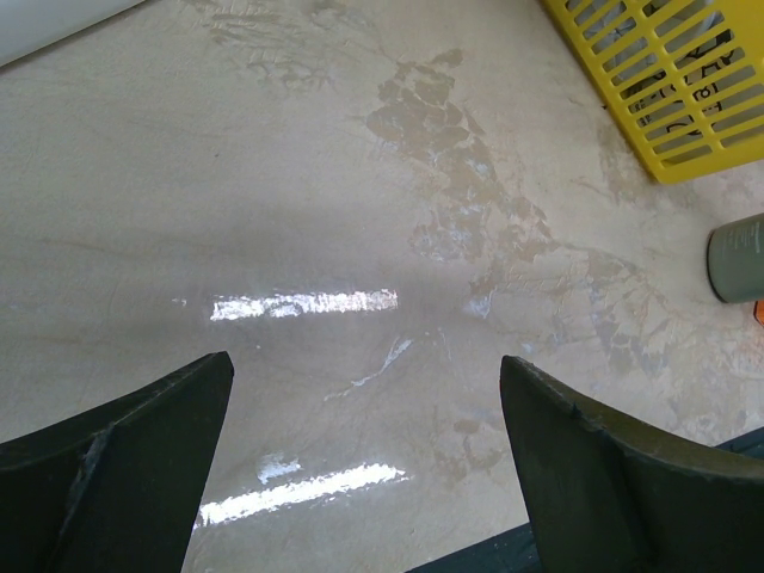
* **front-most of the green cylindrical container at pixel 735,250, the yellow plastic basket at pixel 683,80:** The yellow plastic basket.
